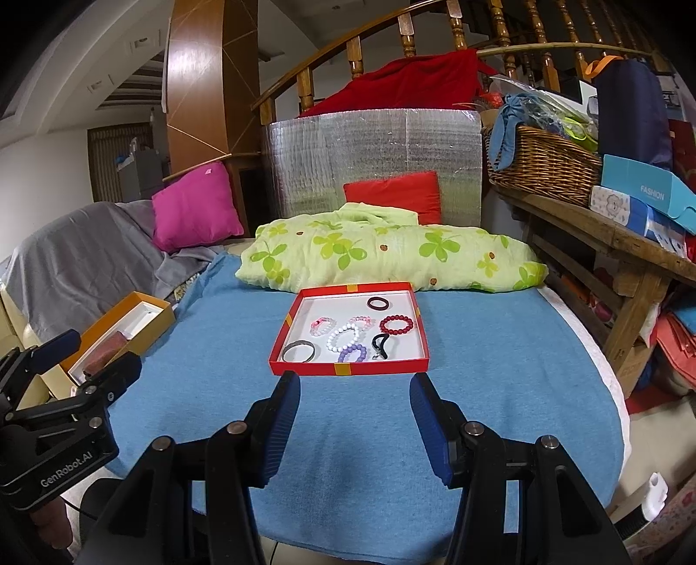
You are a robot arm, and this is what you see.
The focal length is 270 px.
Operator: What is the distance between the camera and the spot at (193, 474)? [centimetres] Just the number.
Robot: 6.3
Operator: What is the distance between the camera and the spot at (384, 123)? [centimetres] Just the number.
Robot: 94.3
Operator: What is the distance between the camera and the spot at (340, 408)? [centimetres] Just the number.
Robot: 36.9
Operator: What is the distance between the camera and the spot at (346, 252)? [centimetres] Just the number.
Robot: 65.0
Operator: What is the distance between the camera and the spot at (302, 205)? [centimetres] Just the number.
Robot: 122.5
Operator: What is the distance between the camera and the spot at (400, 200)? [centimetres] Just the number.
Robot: 104.2
